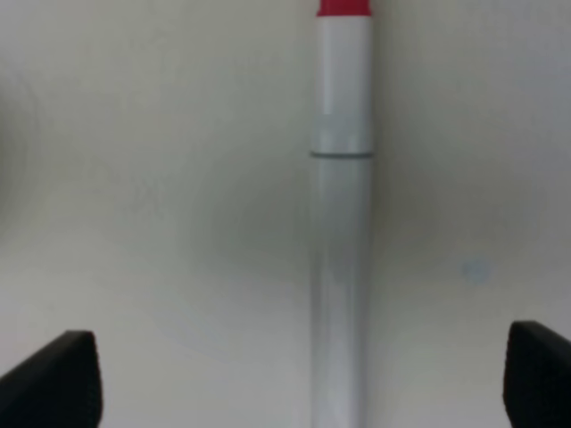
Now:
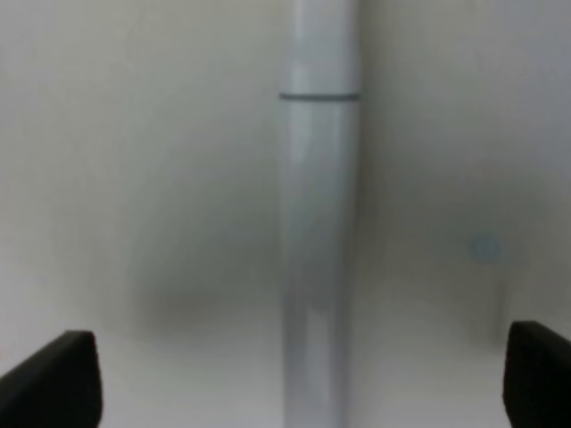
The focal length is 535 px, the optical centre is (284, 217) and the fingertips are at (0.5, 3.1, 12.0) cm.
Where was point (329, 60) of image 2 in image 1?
[349, 127]
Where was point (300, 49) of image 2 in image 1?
[326, 120]
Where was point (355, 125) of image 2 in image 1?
[369, 175]
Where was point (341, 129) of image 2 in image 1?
[358, 179]
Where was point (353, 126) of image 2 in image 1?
[368, 176]
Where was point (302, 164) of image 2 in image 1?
[328, 206]
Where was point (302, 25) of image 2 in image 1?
[327, 102]
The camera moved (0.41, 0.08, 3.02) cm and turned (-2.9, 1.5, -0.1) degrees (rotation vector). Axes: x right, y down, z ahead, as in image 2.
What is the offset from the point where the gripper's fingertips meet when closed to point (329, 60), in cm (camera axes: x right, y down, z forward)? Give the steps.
Same point in image 1: (349, 127)
Lens distortion: small
With the camera's turn undone = (349, 127) rotated by (2.9, -1.5, 0.1) degrees = (336, 99)
Shift in y = 99 - 60 = 39 px
Pixels from centre = 99 - 217 = -118 px
Depth = (focal length * move down - pixels from centre * move ahead) / shift = (535 * 0.08 - (-118) * 3.02) / 39 = (42.8 - (-356.36)) / 39 = 399.16 / 39 = 10.2 cm
Right of the camera = (x - centre x) * depth / focal length = (329 - 284) * 10.2 / 535 = 0.9 cm
Down from the camera = (y - centre y) * depth / focal length = (60 - 217) * 10.2 / 535 = -3.0 cm
From the fingertips = (right, down, depth) - fingertips = (0.9, -3.0, 10.2) - (0.5, 3.1, 12.0) = (0.4, -6.1, -1.8) cm
Between the fingers? no
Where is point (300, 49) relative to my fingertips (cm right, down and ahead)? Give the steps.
Same point in image 1: (326, 120)
Lens distortion: small
With the camera's turn undone = (326, 120) rotated by (2.9, -1.5, 0.1) degrees = (312, 92)
Shift in y = 92 - 49 = 43 px
Pixels from centre = 92 - 217 = -125 px
Depth = (focal length * move down - pixels from centre * move ahead) / shift = (535 * 0.08 - (-125) * 3.02) / 43 = (42.8 - (-377.5)) / 43 = 420.3 / 43 = 9.8 cm
Right of the camera = (x - centre x) * depth / focal length = (300 - 284) * 9.8 / 535 = 0.3 cm
Down from the camera = (y - centre y) * depth / focal length = (49 - 217) * 9.8 / 535 = -3.1 cm
From the fingertips = (right, down, depth) - fingertips = (0.3, -3.1, 9.8) - (0.5, 3.1, 12.0) = (-0.2, -6.2, -2.2) cm
Between the fingers? no
